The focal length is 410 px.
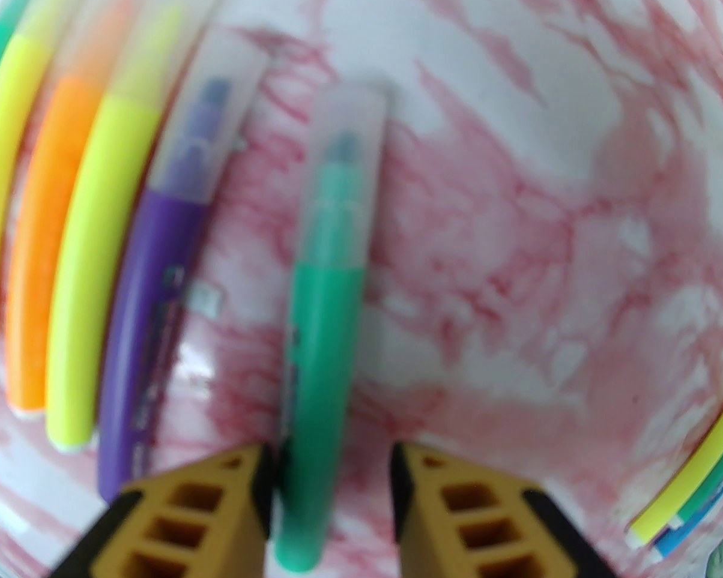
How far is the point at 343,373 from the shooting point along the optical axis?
3.29 inches

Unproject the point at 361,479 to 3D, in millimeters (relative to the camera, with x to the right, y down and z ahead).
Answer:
(1, 54, 104)

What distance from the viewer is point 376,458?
0.336 ft

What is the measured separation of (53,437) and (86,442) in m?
0.011

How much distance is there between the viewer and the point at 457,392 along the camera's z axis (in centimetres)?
10.0

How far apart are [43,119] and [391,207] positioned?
0.323ft

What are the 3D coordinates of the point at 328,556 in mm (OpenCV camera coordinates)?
(-9, 91, 111)

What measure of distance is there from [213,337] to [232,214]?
30 mm

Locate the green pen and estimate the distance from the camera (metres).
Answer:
(328, 337), 0.081 metres

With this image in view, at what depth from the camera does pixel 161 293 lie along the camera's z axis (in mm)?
77

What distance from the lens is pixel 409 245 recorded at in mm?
90

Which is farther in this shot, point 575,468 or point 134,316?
point 575,468

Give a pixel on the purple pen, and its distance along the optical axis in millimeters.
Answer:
(152, 290), 76 millimeters

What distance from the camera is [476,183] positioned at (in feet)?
0.289

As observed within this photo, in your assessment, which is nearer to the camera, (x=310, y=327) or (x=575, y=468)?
(x=310, y=327)

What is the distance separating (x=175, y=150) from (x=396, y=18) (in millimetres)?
59

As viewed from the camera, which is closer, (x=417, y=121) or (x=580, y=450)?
(x=417, y=121)

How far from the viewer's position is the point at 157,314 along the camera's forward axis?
78mm

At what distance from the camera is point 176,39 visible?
71 mm
